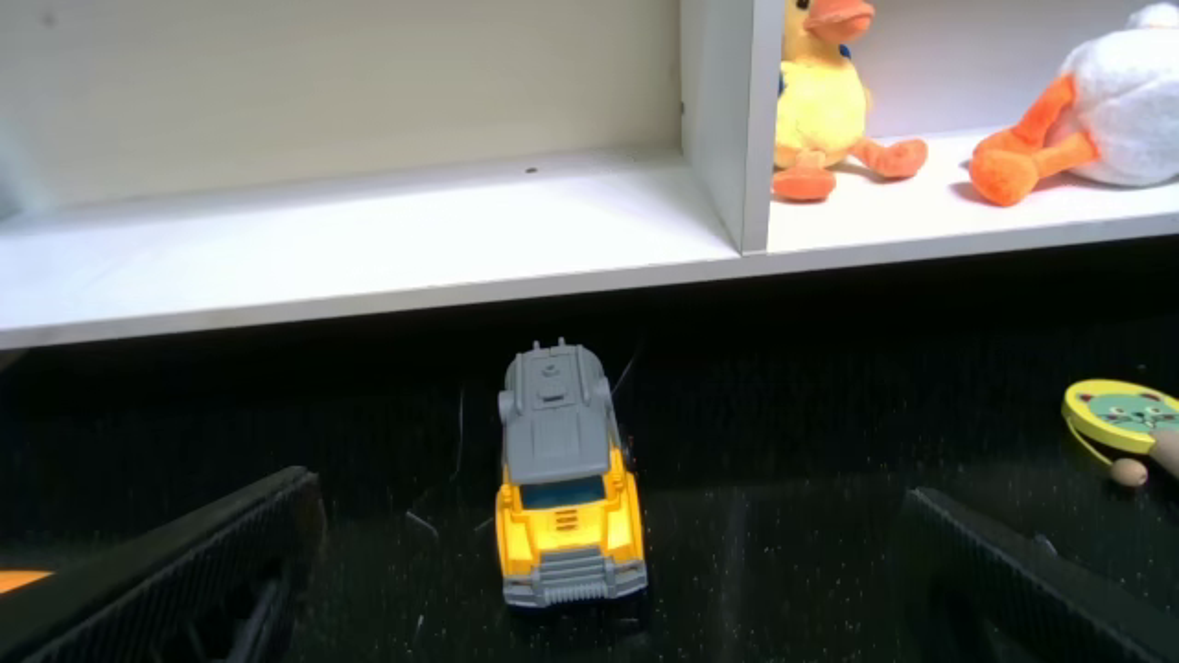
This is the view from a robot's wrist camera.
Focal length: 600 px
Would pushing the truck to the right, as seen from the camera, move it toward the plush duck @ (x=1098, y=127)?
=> Yes.
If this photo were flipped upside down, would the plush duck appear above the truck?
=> No.
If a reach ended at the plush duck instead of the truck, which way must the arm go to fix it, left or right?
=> Left.
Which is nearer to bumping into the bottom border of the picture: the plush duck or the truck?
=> The truck.
